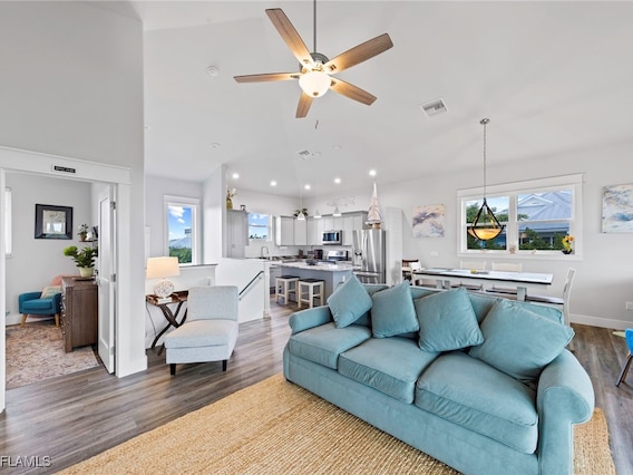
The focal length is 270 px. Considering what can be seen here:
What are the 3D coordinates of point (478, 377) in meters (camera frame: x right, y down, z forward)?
(1.06, 0.91, 1.71)

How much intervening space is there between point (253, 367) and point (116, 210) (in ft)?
7.41

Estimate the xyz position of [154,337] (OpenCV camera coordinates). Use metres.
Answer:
(-2.17, 1.35, 3.81)

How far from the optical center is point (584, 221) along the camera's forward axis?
4253mm

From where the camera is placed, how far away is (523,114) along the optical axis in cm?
377

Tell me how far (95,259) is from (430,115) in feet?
18.3

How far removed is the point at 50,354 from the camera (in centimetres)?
362

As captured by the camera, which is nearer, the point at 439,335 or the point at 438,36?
the point at 439,335

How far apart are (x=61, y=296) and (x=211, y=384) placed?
3.78m

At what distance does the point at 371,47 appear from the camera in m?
2.04

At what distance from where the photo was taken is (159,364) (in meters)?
3.26

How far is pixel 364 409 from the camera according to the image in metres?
2.03

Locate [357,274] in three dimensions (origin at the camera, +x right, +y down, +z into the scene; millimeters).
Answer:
(981, 873, 6325)

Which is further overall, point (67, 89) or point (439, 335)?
point (67, 89)

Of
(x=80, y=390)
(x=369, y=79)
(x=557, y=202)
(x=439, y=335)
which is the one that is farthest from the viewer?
(x=557, y=202)

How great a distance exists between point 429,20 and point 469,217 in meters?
3.97

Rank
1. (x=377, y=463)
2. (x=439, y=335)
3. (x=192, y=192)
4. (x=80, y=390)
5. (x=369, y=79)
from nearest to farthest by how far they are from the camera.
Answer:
(x=377, y=463)
(x=439, y=335)
(x=80, y=390)
(x=369, y=79)
(x=192, y=192)

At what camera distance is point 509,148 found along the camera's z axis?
461cm

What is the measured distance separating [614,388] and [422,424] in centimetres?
224

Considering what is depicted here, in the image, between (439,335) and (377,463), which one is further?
(439,335)

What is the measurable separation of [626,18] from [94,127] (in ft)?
17.3

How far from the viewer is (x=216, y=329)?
305cm

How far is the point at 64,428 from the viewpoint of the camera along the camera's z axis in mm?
2168
